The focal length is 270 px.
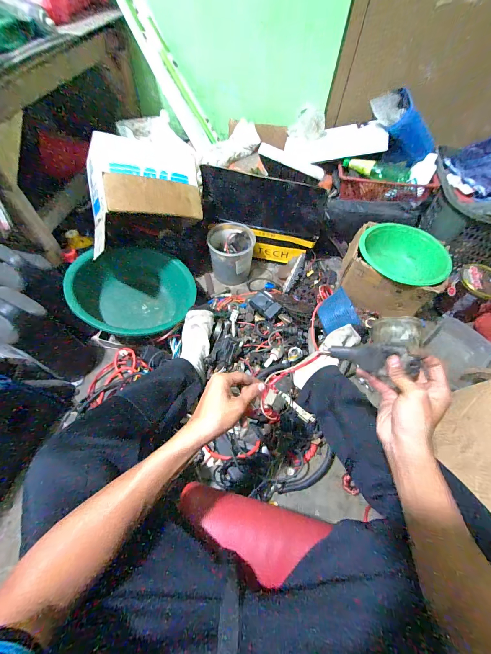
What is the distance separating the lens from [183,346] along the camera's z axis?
0.79 m

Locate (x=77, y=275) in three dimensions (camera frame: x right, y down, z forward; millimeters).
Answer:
(-479, -148, 757)

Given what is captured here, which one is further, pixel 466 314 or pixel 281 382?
pixel 466 314

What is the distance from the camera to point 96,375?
825 millimetres

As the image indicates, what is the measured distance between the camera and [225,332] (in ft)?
2.75

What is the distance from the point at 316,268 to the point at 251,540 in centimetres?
84.9

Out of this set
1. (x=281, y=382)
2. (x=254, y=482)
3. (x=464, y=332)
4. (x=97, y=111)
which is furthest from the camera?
(x=464, y=332)

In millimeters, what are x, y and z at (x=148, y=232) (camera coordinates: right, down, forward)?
(-317, -309, 864)

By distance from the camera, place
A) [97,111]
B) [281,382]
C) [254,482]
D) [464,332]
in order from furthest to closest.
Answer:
1. [464,332]
2. [97,111]
3. [281,382]
4. [254,482]

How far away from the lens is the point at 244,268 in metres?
0.98

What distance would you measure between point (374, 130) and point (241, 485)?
1162 millimetres

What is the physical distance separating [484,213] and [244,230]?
718 mm

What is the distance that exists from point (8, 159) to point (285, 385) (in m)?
0.86

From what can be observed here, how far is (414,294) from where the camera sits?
2.723ft

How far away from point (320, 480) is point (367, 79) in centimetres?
127.1

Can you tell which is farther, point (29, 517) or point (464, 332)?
point (464, 332)

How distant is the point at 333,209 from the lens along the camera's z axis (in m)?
0.97

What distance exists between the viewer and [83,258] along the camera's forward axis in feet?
2.52

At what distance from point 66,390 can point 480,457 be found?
41.31 inches

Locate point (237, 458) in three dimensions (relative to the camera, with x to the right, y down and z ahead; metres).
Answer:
(-0.021, 0.331, 0.668)

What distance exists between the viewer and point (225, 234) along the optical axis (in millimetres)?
947

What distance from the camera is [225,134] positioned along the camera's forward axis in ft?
3.40

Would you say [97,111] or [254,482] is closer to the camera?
[254,482]
